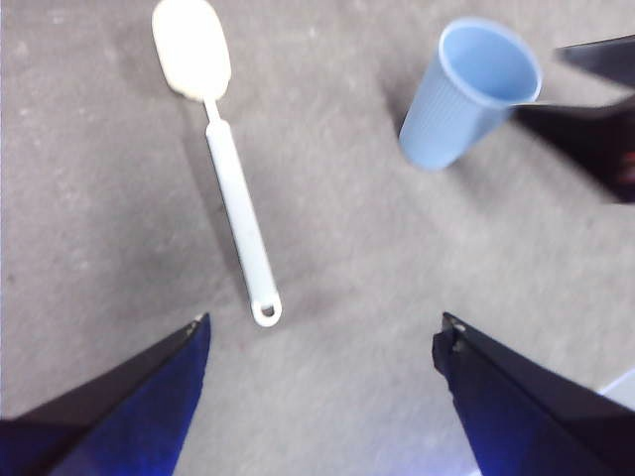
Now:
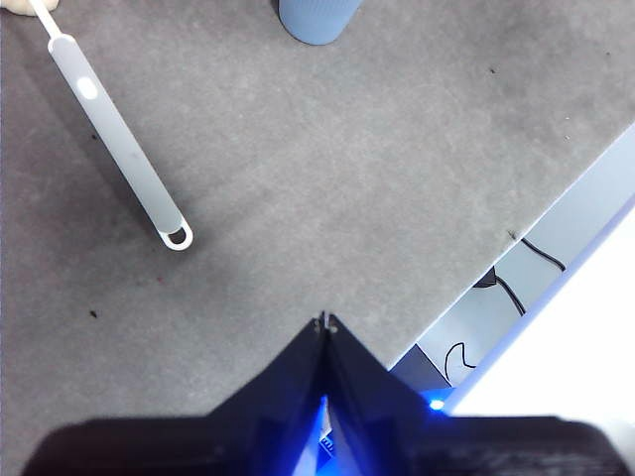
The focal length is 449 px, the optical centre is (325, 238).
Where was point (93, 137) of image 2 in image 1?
[220, 209]
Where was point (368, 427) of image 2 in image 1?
on the gripper
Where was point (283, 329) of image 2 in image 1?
[341, 428]
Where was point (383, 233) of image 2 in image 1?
hidden
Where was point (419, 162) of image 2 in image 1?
[503, 294]
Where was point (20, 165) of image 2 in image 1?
[156, 218]
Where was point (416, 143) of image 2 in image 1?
[503, 275]
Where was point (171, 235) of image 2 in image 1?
[262, 308]
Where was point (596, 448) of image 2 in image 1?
on the gripper
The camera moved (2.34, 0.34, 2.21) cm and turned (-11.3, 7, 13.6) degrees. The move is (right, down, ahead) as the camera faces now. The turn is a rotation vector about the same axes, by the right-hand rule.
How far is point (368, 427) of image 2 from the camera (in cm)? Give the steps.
In image 1: it moves with the camera, so can't triangulate
Depth by eye ~ 7.1 cm
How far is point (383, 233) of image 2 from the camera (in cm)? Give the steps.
In image 1: hidden, so can't triangulate
Depth by eye ~ 34.7 cm
